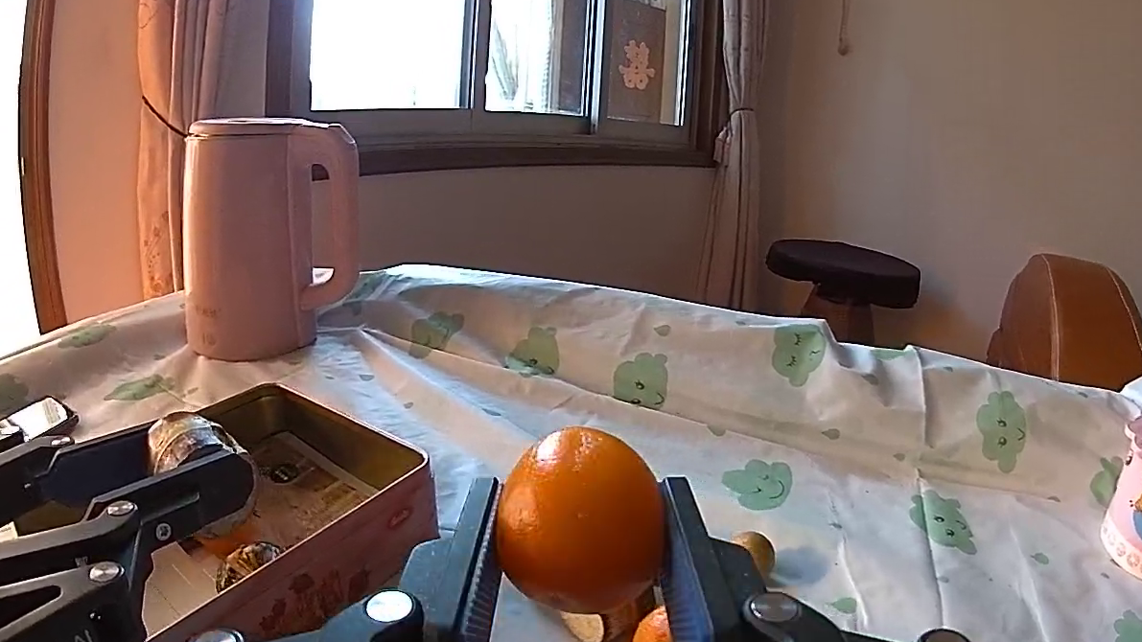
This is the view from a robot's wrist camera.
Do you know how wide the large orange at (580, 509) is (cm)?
3.0
